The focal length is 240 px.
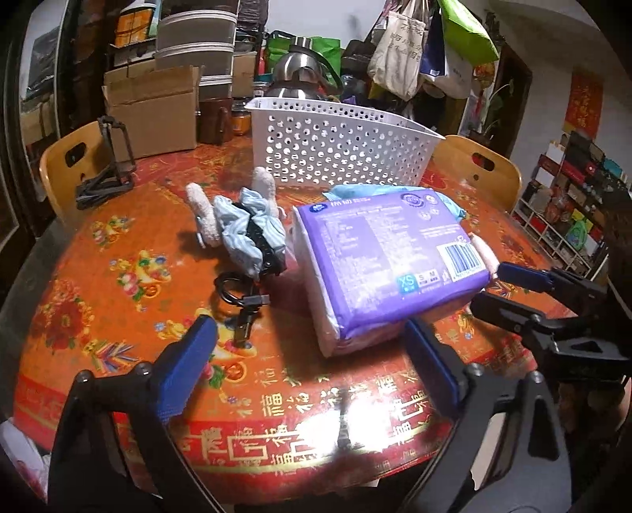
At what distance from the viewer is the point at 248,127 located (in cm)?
57.3

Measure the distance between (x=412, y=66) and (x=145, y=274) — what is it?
3.496 ft

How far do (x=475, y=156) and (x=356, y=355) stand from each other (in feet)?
3.068

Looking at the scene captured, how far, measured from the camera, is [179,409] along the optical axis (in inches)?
2.59

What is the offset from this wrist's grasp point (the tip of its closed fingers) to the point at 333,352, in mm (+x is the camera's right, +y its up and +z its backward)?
(15, -28, -10)

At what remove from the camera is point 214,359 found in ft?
0.500

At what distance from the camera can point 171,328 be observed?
6.43 inches

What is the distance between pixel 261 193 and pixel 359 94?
1205 mm

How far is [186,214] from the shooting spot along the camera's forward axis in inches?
11.02

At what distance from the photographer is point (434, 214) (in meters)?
0.157

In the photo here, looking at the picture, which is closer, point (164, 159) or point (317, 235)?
point (317, 235)

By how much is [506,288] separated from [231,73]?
2.640 ft

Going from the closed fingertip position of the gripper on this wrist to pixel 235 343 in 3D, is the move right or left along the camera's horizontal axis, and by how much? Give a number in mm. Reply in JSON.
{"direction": "left", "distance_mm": 55}

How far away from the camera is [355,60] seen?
103.1 centimetres

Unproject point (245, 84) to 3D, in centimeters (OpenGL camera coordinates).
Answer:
(-27.7, 72.1, -85.1)

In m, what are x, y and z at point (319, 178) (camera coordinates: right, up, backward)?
(0.014, 0.102, -0.336)

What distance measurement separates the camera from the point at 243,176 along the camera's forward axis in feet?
1.233

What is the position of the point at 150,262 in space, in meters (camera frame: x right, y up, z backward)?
(-0.163, -0.012, -0.211)

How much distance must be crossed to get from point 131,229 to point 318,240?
253 millimetres

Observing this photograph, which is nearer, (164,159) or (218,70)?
(164,159)

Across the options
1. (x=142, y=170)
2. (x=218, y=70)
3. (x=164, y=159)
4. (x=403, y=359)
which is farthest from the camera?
(x=218, y=70)

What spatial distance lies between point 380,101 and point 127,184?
1.210m

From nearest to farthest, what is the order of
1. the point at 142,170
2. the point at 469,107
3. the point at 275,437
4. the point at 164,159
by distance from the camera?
the point at 275,437 → the point at 142,170 → the point at 164,159 → the point at 469,107

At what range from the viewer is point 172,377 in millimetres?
68

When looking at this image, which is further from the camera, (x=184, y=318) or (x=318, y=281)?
(x=184, y=318)

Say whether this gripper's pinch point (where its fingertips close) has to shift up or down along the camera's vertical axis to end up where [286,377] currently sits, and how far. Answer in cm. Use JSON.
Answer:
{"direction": "down", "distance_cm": 5.3}

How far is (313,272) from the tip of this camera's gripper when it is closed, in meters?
0.024
